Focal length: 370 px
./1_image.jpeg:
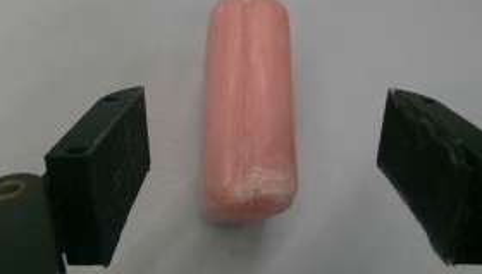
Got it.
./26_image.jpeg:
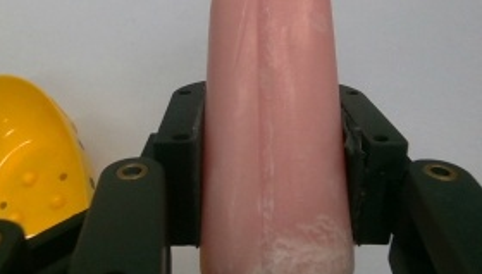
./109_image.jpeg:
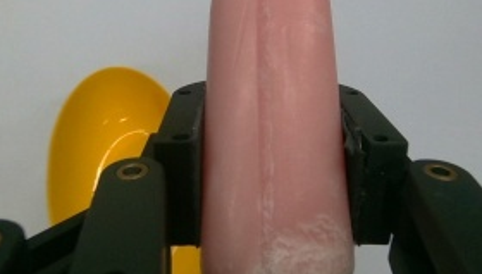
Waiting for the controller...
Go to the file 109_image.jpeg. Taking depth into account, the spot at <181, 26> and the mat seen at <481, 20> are 23 cm apart.
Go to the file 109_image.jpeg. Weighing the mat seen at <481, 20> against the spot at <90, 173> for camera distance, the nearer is the spot at <90, 173>.
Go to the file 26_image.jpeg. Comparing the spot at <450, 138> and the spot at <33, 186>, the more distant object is the spot at <450, 138>.
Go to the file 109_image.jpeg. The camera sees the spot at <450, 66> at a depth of 27 cm.
